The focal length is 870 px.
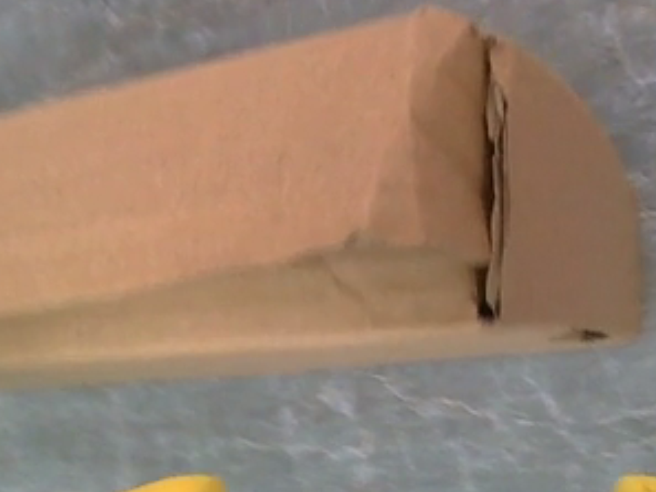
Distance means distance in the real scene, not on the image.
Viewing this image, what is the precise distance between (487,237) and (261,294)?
0.042m

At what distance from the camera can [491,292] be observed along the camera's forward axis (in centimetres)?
14.0

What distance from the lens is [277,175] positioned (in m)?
0.138

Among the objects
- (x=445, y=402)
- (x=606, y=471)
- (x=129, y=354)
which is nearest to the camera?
(x=129, y=354)

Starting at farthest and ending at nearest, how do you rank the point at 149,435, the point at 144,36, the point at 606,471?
the point at 144,36 > the point at 149,435 > the point at 606,471

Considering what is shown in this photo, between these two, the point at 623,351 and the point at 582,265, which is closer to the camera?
the point at 582,265

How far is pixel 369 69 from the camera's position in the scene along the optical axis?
0.140 m

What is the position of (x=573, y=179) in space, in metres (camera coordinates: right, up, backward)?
(0.055, 0.015, -0.189)

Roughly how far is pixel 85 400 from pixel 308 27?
18.3cm

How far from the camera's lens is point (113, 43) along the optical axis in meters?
0.401

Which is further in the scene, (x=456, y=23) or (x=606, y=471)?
(x=606, y=471)

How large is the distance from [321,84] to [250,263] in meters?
0.033

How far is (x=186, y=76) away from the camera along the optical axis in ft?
0.527

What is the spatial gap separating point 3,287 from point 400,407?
18.1cm

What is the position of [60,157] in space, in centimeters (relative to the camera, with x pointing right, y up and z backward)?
(-5.0, 1.7, -16.8)

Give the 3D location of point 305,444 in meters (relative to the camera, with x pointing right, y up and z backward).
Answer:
(-0.008, -0.074, -0.329)

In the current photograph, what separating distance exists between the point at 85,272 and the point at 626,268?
162mm

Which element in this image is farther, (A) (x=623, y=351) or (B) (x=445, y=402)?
(B) (x=445, y=402)

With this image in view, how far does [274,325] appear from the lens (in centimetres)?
15.7

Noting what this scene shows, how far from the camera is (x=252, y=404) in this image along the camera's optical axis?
34.3 centimetres

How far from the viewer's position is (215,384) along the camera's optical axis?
13.83 inches

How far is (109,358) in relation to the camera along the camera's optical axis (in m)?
0.183

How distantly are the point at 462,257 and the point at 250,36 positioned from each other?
0.253 m
